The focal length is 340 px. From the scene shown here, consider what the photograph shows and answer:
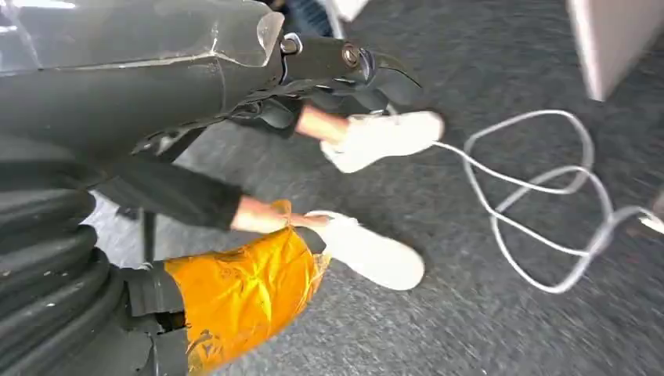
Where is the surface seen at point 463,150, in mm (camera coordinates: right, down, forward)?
(275, -87, 733)

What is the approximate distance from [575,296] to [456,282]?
189 mm

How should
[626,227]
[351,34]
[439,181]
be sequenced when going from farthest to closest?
[351,34], [439,181], [626,227]

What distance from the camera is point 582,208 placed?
585 millimetres

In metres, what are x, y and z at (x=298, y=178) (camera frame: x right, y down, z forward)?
(-0.107, -0.030, 0.932)

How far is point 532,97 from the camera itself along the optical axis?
2.303 feet

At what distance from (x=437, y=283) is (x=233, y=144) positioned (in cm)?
79.8

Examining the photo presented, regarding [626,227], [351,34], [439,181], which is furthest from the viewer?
[351,34]

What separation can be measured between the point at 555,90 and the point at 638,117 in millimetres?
147

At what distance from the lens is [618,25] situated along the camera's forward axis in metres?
0.543

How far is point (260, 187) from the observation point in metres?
0.994

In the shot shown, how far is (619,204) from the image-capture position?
0.561 meters

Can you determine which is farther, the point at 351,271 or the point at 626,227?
the point at 351,271

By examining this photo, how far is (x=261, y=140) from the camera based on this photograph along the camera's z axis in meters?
1.066

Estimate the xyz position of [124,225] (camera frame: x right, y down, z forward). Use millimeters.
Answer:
(-777, 130, 1217)

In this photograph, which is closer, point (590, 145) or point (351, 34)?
point (590, 145)

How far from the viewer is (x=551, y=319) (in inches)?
21.70

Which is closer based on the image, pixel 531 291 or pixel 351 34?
pixel 531 291

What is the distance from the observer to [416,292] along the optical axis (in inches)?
26.57

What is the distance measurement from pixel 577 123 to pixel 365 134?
41.8 centimetres

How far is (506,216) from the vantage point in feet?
2.106

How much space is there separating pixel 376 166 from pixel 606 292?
1.642 feet

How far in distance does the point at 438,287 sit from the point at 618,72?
1.720 ft
